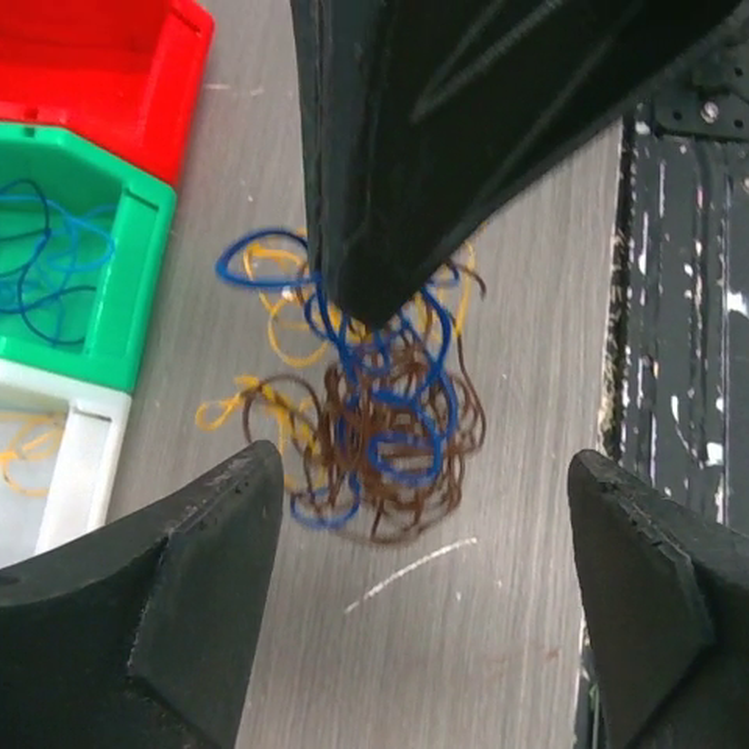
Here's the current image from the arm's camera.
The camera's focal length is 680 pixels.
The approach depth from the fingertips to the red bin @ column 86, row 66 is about 13.9 inches.
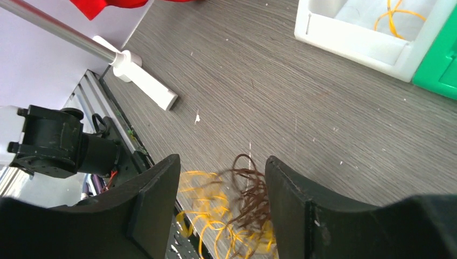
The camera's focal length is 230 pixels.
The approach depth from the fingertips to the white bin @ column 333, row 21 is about 5.4 inches.
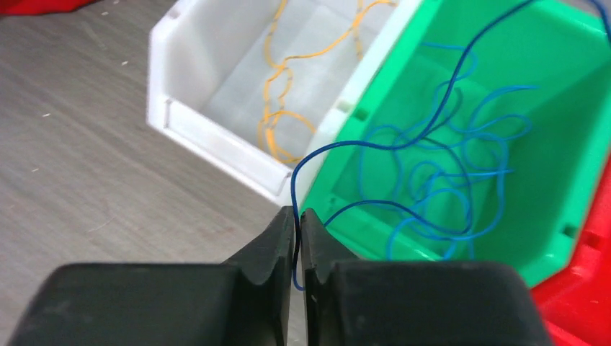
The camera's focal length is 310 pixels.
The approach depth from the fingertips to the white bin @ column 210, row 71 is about 4.9 inches.
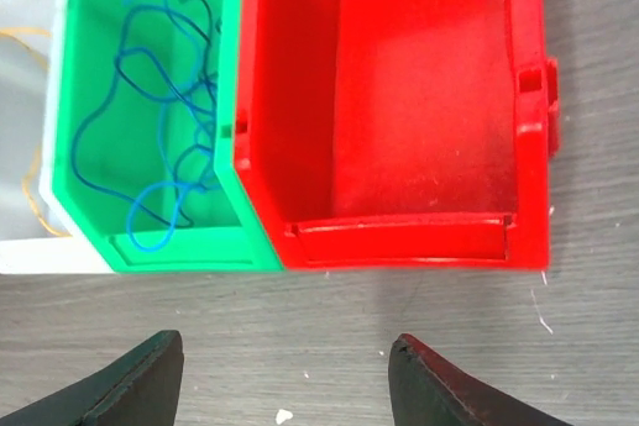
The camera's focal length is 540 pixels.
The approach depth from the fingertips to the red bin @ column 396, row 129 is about 6.0 inches.
